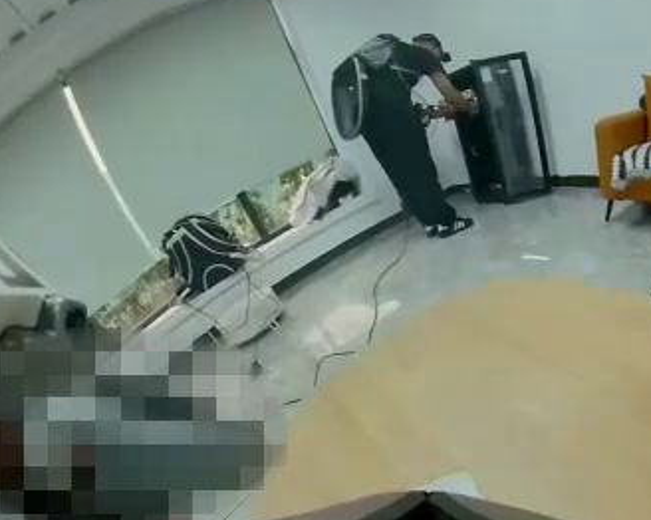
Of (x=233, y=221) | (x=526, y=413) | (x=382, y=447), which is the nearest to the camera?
(x=526, y=413)

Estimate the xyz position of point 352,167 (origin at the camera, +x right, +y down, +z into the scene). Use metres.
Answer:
(0.207, -0.802, 2.698)

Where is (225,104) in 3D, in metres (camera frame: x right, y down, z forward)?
(-0.837, -1.248, 2.499)

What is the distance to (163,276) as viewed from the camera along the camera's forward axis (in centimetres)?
254.2

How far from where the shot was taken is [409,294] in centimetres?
146.7

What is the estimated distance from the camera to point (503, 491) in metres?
0.142

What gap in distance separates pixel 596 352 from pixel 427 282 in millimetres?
1317

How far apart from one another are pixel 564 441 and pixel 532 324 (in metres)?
0.156

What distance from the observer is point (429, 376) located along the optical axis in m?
0.291

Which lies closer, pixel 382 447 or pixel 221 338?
pixel 382 447

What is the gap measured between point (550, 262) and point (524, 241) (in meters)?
0.322

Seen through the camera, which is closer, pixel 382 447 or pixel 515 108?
pixel 382 447

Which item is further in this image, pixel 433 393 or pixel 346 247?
pixel 346 247

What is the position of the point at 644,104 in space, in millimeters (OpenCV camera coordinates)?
(1602, -1046, 1057)

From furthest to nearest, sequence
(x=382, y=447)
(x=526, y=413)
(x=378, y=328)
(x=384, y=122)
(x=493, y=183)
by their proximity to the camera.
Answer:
1. (x=493, y=183)
2. (x=384, y=122)
3. (x=378, y=328)
4. (x=382, y=447)
5. (x=526, y=413)

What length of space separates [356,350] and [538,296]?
1022mm

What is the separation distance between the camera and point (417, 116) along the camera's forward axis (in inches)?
67.40

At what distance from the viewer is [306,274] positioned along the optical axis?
267.5 centimetres

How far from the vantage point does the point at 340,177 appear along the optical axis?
268.1 cm

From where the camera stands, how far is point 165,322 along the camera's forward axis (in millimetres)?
2344

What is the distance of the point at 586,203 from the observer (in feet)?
4.753

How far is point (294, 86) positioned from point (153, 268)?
72.86 inches

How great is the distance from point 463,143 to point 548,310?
2335 millimetres
